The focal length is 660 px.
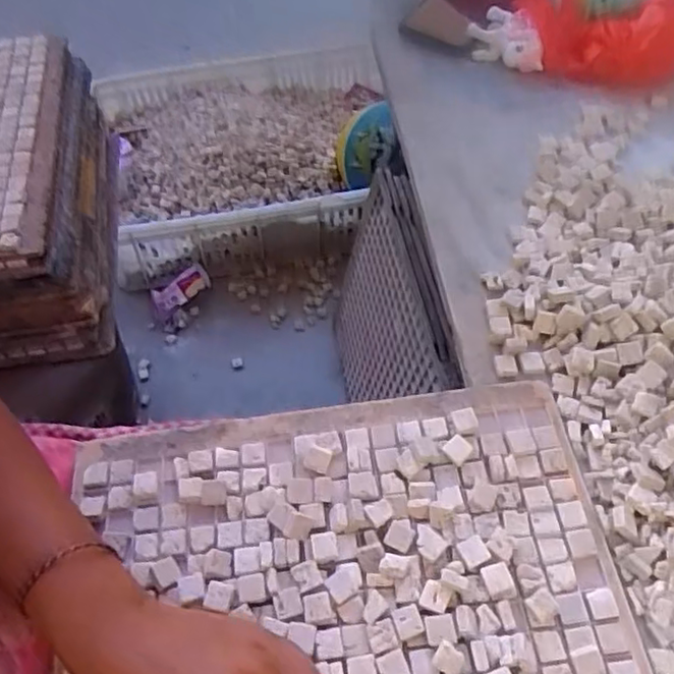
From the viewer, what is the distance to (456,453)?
43.5 centimetres

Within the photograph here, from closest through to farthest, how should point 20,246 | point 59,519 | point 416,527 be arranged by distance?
point 59,519 < point 416,527 < point 20,246

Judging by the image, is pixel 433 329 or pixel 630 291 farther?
pixel 433 329

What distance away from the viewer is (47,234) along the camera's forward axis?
54.0 centimetres

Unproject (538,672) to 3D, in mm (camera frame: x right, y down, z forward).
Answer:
(109, 181, 358)

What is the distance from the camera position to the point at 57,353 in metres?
0.612

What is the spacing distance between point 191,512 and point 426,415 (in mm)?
169

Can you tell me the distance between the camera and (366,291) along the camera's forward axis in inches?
35.02

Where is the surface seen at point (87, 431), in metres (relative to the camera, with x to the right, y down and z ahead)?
(-0.178, 0.067, 0.472)

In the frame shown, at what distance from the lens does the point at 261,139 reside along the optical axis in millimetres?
1071

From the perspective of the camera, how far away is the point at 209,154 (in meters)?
1.062

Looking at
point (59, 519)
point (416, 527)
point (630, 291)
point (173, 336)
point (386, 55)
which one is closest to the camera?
point (59, 519)

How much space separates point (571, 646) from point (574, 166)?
398mm

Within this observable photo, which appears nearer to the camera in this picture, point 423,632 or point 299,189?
point 423,632

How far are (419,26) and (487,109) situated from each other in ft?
0.469

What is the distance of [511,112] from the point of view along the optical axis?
0.640 metres

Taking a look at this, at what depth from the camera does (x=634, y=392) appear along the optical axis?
447 millimetres

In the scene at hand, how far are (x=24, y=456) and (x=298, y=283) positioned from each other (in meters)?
0.794

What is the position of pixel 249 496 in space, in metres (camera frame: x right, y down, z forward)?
(-0.056, 0.102, 0.425)

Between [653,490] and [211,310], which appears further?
[211,310]

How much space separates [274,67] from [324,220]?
0.347 m

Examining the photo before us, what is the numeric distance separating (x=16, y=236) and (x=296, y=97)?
81.7cm

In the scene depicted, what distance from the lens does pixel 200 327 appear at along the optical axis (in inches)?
41.99
